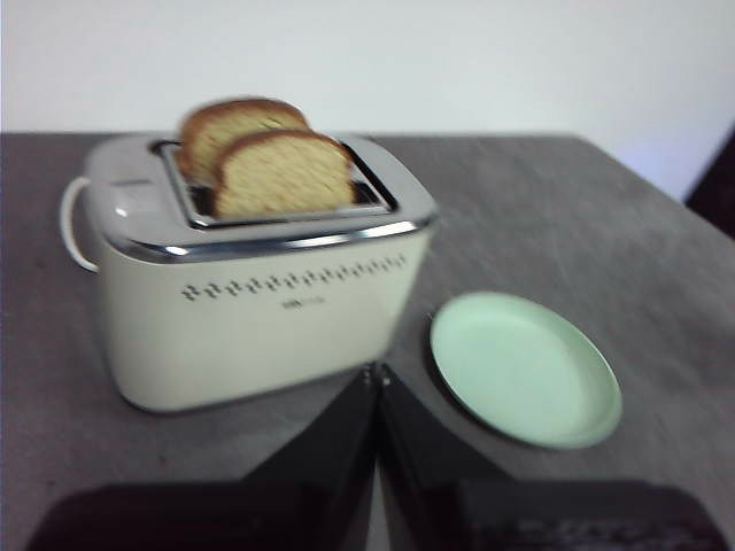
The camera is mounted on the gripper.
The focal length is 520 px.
If I nudge the gripper to the left, will it move toward the plate at (517, 364)?
no
Horizontal direction for moving the bread at (215, 125) to the plate at (517, 364)? (left/right)
right
i need to know: does the plate at (517, 364) go farther from the camera or closer to the camera when it's moved to the toaster at (221, 310)?
closer
So if the toaster at (221, 310) were to go to where the bread at (215, 125) is, what's that move in the camera's left/right, up/down and forward/back?
left: 1.0 cm, up: 13.1 cm and forward: 2.0 cm
To put the plate at (517, 364) at the bread at (215, 125), which way in the frame must it move? Answer with up or down.
up
